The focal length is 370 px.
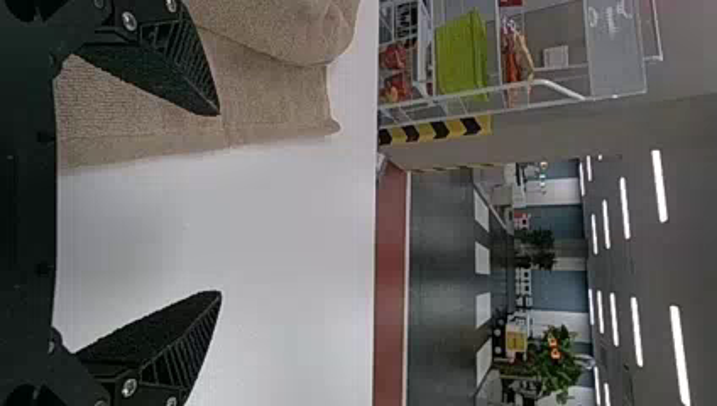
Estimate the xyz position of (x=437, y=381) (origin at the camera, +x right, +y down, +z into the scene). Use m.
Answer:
(0.764, 1.885, 3.825)

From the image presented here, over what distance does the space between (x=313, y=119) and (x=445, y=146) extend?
224.6cm

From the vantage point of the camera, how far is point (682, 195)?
474.0 centimetres

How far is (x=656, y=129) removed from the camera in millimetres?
2098

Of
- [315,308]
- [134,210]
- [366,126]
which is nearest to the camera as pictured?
[134,210]

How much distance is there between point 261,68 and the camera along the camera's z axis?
0.337 m

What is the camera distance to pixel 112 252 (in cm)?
21.2

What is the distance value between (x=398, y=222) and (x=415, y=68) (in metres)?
1.303

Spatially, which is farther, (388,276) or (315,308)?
(388,276)

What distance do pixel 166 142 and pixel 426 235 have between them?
364.3cm

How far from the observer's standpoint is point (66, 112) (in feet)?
0.621

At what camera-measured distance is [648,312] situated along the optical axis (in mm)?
6178

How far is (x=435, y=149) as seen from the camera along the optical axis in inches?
103.52

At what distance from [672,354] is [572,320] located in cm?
691.0

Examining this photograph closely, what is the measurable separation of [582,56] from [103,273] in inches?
94.24

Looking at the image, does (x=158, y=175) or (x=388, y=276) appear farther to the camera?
(x=388, y=276)

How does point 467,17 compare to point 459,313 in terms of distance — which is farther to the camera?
point 459,313

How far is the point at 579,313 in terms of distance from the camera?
11544 millimetres

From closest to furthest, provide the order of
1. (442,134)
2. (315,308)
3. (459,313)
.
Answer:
(315,308) → (442,134) → (459,313)

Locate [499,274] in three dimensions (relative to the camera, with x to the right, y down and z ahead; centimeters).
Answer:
(348.2, 188.7, 940.9)

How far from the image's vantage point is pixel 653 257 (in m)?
5.960

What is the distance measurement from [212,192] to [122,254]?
79 mm

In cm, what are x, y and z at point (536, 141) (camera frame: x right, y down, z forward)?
(111.5, -38.8, 235.9)
